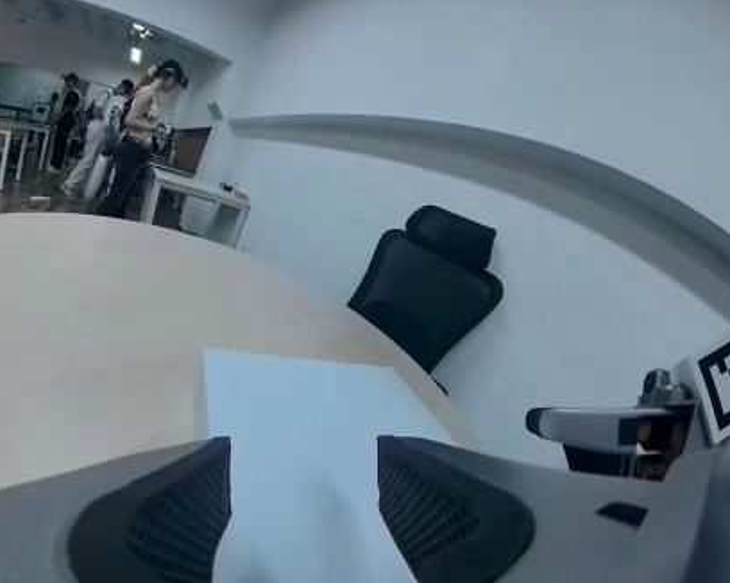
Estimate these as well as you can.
> Is pixel (220, 204) in front of pixel (458, 145), as seen from the camera?
no
> how far is pixel (220, 204) from pixel (458, 145) in real life
Answer in meters.
2.24
> Work out how far pixel (335, 174) is from the camera's viewpoint. Answer in meters.
1.55
> Estimate the distance that separates pixel (267, 514) and pixel (278, 265). Answer in meters.
1.79
> how far away is pixel (267, 514) from the camera in this shot
Answer in meters.
0.12
